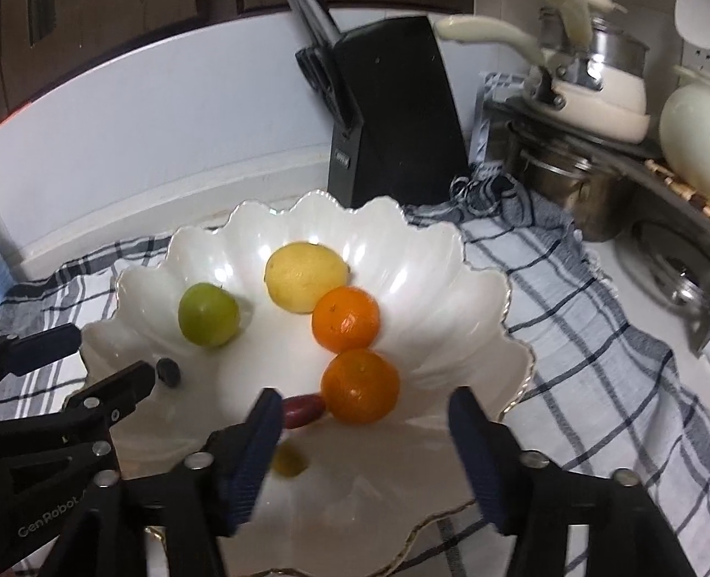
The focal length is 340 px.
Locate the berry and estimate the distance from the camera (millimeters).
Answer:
[168,371], 214 millimeters

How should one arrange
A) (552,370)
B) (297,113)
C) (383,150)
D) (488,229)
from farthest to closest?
(297,113) → (488,229) → (383,150) → (552,370)

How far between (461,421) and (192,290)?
0.207 metres

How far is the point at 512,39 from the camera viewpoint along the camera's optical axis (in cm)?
23.2

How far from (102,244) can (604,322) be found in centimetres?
59.2

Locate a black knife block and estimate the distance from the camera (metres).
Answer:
(393, 114), 0.305 metres

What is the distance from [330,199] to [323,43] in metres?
0.156

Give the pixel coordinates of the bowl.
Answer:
[416, 234]

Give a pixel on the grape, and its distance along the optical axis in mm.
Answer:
(302, 410), 189 mm

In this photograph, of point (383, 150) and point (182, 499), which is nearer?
point (182, 499)

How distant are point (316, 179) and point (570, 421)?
402 millimetres

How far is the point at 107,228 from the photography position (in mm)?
364

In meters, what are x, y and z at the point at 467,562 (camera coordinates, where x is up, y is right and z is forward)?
(-0.149, 0.061, 0.133)

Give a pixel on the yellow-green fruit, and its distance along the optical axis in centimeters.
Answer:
(287, 459), 17.5 centimeters

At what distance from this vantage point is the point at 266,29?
30.1cm

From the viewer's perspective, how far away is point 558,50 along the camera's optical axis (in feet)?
0.865

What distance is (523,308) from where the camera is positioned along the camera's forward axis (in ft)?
0.894

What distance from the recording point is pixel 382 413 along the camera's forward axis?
0.183 meters

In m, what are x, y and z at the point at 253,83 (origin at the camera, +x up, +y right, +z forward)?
(0.249, -0.123, 0.343)

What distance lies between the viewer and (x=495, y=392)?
0.522ft

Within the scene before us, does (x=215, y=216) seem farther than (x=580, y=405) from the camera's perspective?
Yes

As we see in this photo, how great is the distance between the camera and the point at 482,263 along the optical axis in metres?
0.319
